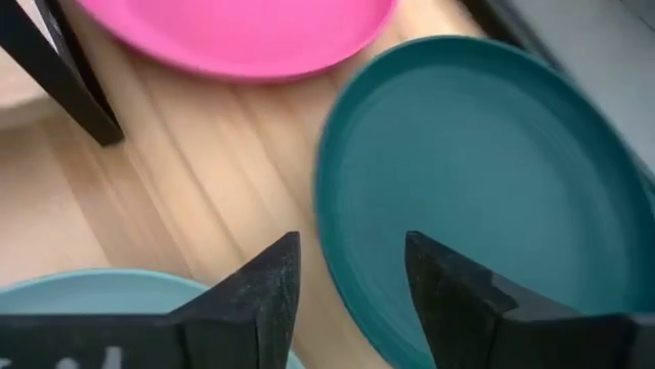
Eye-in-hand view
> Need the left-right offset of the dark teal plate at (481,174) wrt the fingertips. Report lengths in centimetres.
right by 8.5 cm
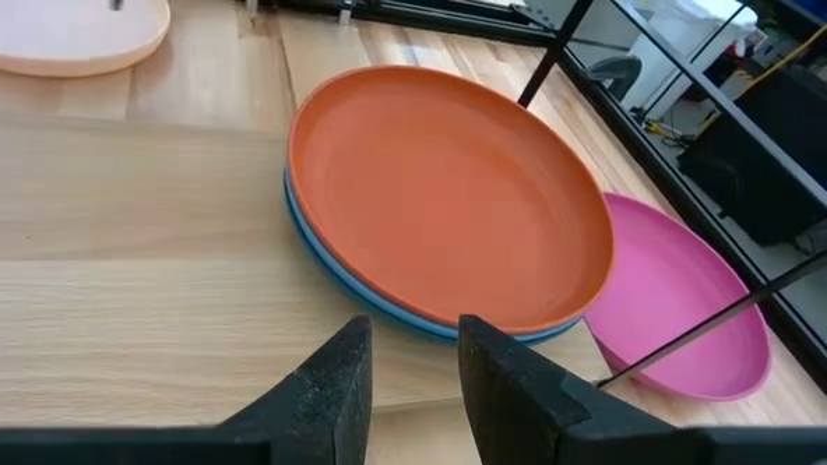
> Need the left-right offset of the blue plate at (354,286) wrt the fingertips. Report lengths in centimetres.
left by 2.2 cm
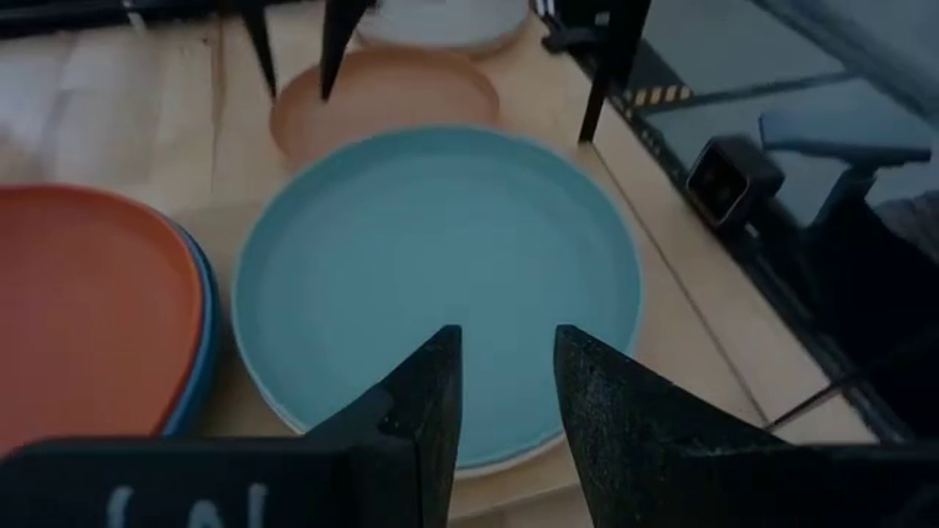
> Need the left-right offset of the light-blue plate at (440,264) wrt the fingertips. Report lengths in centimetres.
left by 2.8 cm
